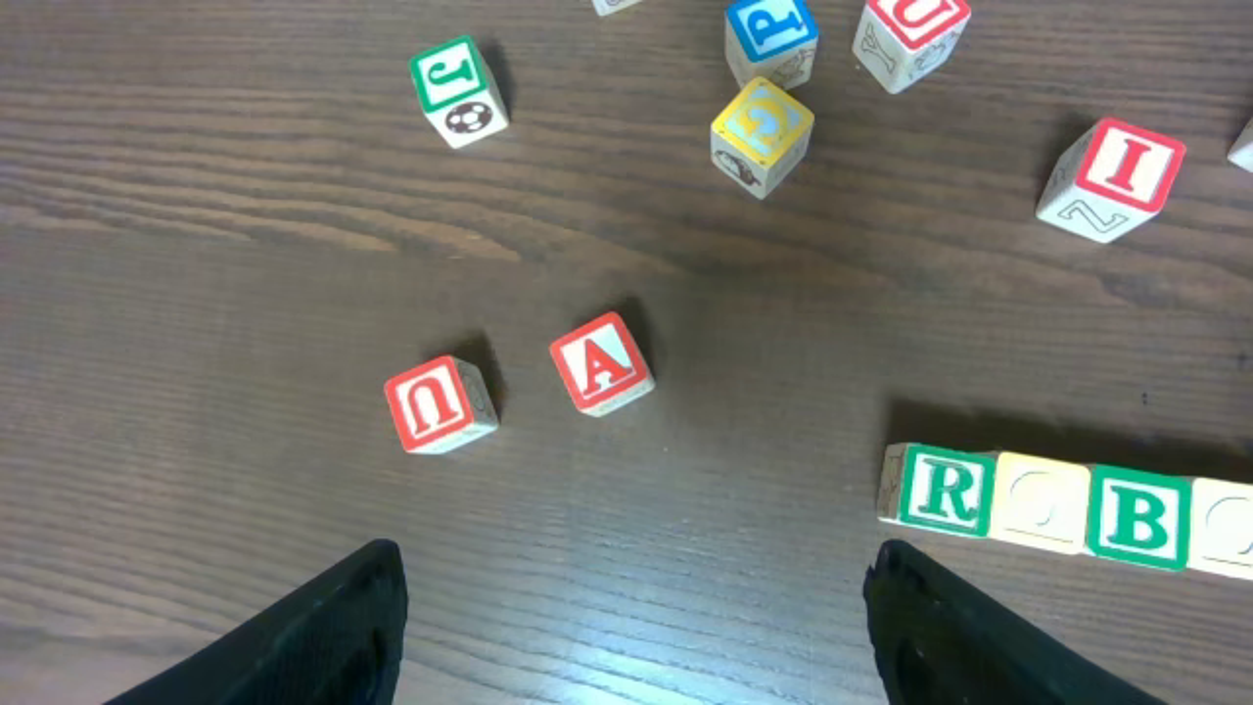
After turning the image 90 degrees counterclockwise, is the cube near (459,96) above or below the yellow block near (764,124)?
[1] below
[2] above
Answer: 1
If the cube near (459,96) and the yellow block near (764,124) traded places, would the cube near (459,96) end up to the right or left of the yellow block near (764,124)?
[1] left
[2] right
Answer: 2
